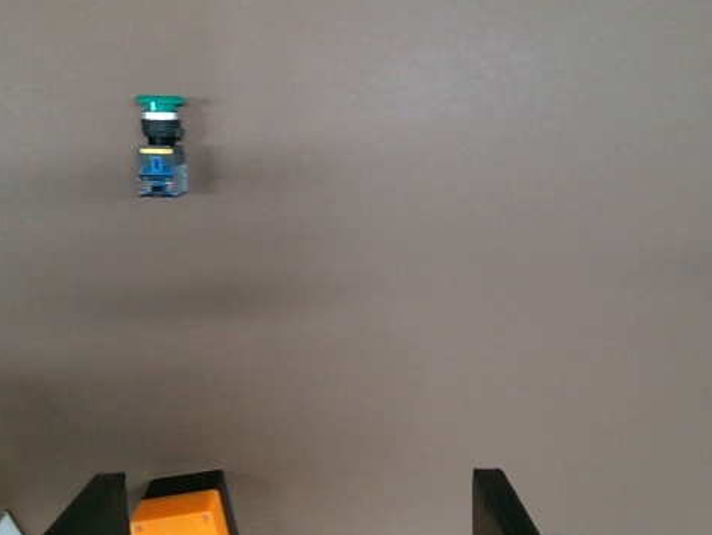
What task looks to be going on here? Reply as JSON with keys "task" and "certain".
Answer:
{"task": "possibly approaching a push button to pick it up", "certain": false}
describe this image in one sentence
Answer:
A push button with a green top and a blue and black body lies on a plain grey-brown surface, with black gripper fingers and an orange and black object at the bottom edge.
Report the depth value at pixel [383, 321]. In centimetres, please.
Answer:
52.4
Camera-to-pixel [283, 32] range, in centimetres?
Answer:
46.2
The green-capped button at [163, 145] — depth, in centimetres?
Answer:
45.2
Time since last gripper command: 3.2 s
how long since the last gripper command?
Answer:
It's been 3.2 s since the last gripper command.
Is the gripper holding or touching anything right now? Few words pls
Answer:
Nothing that I can see
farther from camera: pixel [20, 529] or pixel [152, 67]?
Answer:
pixel [20, 529]
